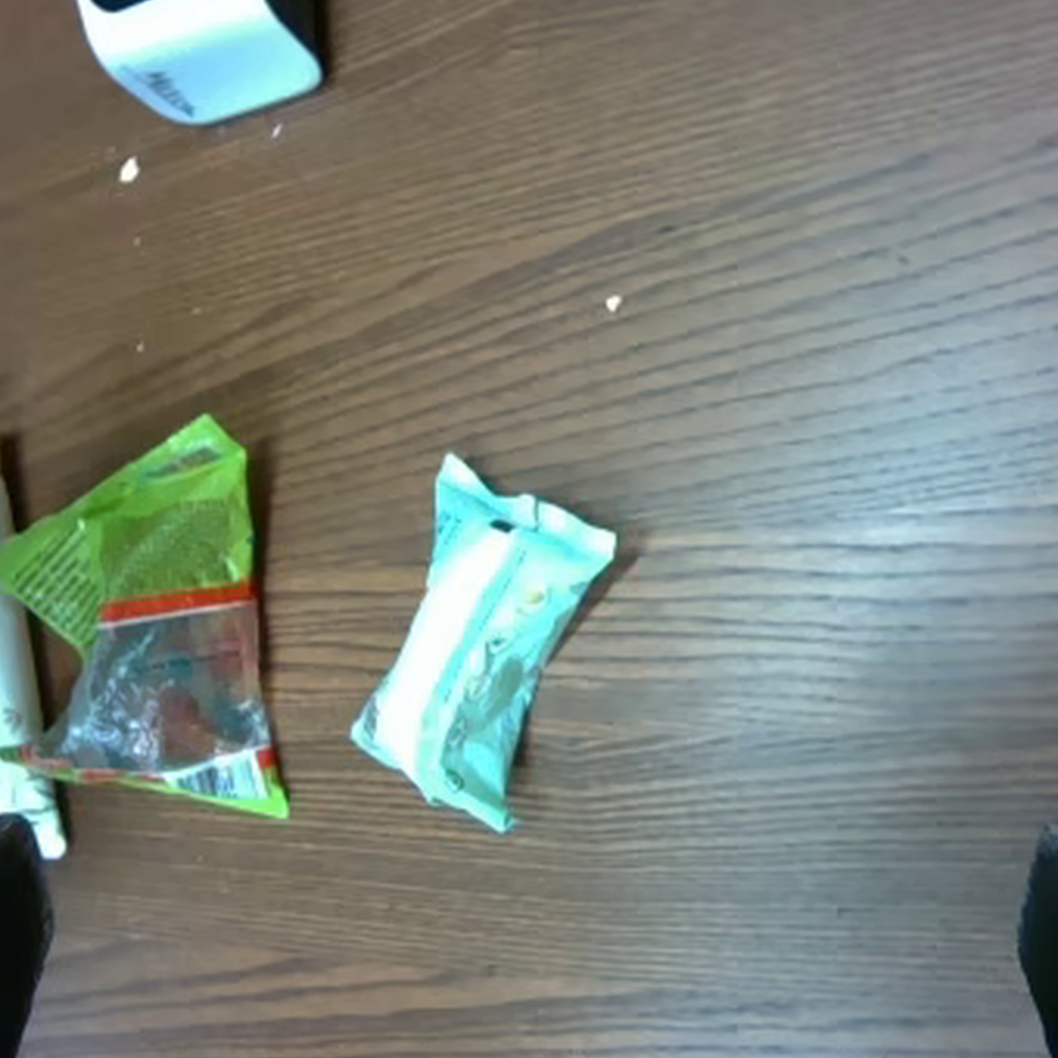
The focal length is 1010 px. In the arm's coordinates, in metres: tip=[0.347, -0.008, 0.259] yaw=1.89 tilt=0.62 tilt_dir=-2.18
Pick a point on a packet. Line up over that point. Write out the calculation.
Packet: at (521, 558)
Going straight down, the gripper lands at: (849, 648)
Error right in the picture ≈ -0.107 m
Error up in the picture ≈ 0.030 m
Picture right, in the arm's axes = (cos(yaw), sin(yaw)) = (cos(1.89), sin(1.89)) = (-0.314, 0.949)
Picture up, in the arm's axes = (-sin(yaw), cos(yaw)) = (-0.949, -0.314)
Move = error right × picture right + error up × picture up = -0.107 × (-0.314, 0.949) + 0.030 × (-0.949, -0.314) = (0.005, -0.111) m
Target = tip + move = (0.347, -0.008) + (0.005, -0.111) = (0.352, -0.119) m
Length of the move = √(0.005² + (-0.111)²) = 0.111 m
Already lined up (within 0.02 m)? 0.111 ≥ 0.02, so no
